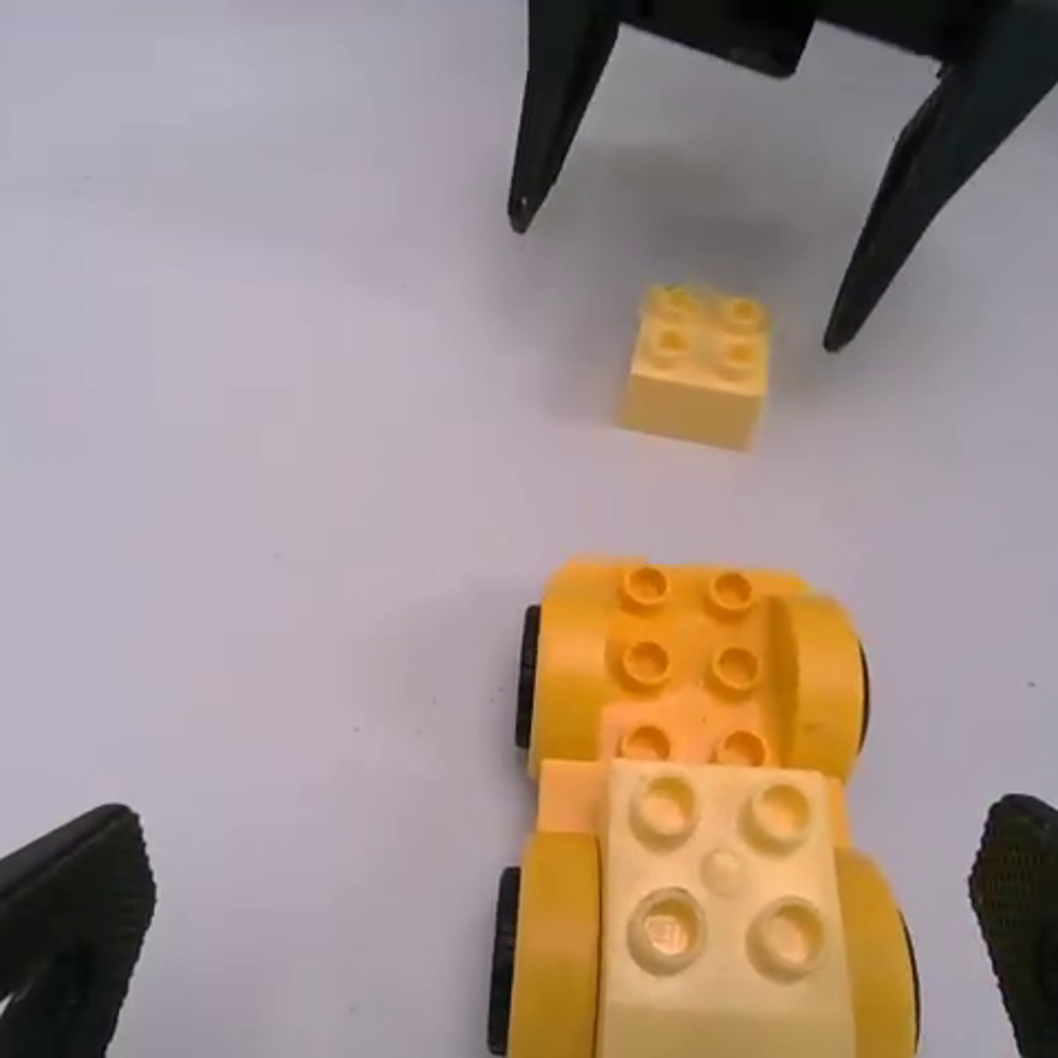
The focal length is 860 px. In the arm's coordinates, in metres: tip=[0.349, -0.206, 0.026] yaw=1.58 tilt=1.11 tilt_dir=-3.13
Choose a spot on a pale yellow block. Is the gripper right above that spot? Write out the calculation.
Pale yellow block: at (724, 1003)
Going straight down, the gripper lands at: (567, 923)
Gap right in the picture ≈ 0.020 m
Gap up in the picture ≈ -0.011 m
Picture right, in the arm's axes = (cos(yaw), sin(yaw)) = (cos(1.58), sin(1.58)) = (-0.009, 1.000)
Picture up, in the arm's axes = (-sin(yaw), cos(yaw)) = (-1.000, -0.009)
Move = gap right × picture right + gap up × picture up = 0.020 × (-0.009, 1.000) + (-0.011) × (-1.000, -0.009) = (0.011, 0.020) m
New position = tip + move = (0.349, -0.206) + (0.011, 0.020) = (0.360, -0.186) m
Distance to move = √(0.011² + 0.020²) = 0.023 m
Lined up (within 0.02 m)? 0.023 ≥ 0.02, so no
